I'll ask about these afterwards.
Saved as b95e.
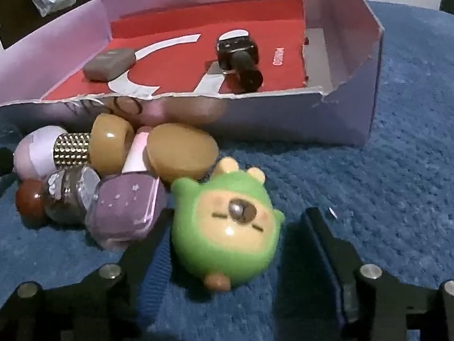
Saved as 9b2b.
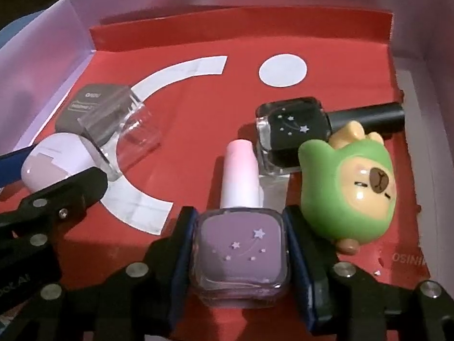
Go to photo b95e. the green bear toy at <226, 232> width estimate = 39 mm
